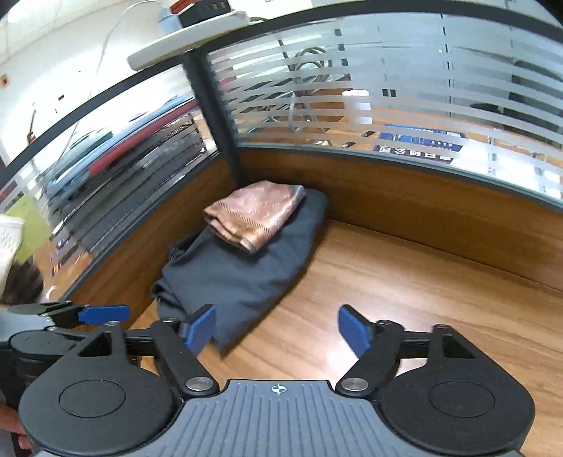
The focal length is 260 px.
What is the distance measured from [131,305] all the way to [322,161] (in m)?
0.394

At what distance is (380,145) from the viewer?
316 mm

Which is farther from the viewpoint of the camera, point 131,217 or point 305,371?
point 131,217

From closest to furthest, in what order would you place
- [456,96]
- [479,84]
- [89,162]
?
[479,84] → [456,96] → [89,162]

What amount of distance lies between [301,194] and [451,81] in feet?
0.891

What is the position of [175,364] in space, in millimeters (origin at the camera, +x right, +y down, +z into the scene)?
(-29, 33, 62)

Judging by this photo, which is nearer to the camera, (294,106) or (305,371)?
(305,371)

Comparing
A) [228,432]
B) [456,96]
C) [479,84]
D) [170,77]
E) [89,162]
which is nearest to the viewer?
[228,432]

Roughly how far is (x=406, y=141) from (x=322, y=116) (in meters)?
0.123

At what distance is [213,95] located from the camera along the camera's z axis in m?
0.411

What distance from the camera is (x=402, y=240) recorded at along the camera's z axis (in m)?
0.373

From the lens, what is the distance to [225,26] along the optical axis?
0.765 feet

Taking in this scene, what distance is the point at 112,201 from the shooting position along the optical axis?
0.337m

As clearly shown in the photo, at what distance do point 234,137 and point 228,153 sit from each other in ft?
0.112

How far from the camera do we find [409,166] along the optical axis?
29.1 centimetres

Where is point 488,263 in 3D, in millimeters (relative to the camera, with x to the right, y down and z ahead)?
(304, 29, 303)

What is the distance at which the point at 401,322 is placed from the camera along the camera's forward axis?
0.286 meters

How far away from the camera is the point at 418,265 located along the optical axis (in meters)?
0.334

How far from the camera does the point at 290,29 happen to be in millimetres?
258

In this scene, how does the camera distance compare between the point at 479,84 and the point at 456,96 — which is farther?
the point at 456,96

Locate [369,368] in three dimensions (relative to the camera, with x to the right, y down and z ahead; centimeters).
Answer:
(2.3, 3.3, 6.2)

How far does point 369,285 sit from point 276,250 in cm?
13.6

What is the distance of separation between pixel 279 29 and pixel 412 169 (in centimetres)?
25.2
